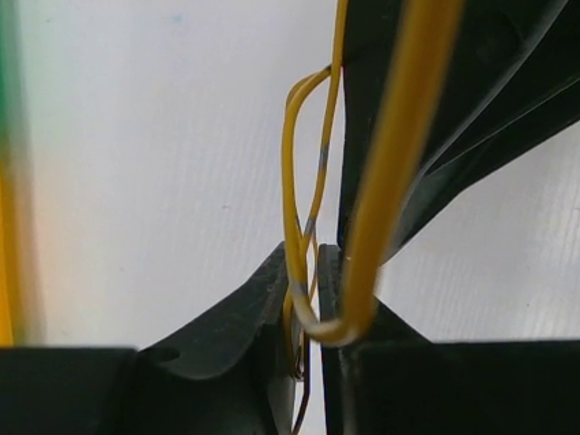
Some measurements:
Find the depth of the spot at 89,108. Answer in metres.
Maybe 0.306 metres.

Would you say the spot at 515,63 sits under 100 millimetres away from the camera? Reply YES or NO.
YES

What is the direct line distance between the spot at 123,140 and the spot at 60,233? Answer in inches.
approx 2.8 inches

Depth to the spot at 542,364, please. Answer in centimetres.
It's about 3.2 centimetres away.

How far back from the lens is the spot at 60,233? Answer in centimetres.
I'd estimate 32.4 centimetres.

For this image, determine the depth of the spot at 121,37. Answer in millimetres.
Its depth is about 294 millimetres.

